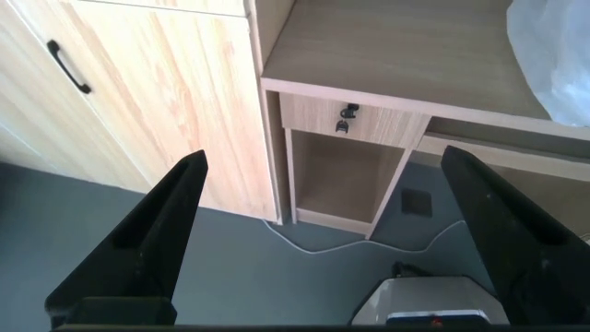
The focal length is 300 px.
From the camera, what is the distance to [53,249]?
3.736 feet

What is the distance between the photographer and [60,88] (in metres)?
0.73

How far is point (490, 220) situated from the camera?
10.0 centimetres

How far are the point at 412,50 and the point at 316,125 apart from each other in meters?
0.24

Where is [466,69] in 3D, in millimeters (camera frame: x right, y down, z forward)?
(332, -201, 575)

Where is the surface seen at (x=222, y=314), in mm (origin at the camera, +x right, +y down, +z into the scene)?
(-232, 460, 1005)

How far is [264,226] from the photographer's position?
117.6 cm

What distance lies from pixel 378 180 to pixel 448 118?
49.5 cm

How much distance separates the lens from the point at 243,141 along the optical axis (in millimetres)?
742

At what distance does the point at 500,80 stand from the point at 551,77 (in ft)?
0.28

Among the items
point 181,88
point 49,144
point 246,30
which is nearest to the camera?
point 246,30

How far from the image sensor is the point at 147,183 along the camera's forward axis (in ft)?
3.50

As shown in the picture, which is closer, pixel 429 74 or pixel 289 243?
pixel 429 74

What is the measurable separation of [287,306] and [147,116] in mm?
726

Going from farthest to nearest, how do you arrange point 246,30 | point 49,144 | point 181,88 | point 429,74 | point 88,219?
1. point 88,219
2. point 49,144
3. point 181,88
4. point 429,74
5. point 246,30

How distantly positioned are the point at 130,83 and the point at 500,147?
0.78 metres

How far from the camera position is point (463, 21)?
0.67 meters

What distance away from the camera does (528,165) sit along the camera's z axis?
0.61 m

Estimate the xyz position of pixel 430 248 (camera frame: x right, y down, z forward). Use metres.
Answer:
(0.506, 0.271, 1.112)

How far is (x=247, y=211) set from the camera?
107.1cm

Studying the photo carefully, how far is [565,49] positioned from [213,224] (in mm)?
1097

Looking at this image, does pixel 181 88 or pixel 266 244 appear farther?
pixel 266 244

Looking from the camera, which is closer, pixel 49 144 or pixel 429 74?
pixel 429 74
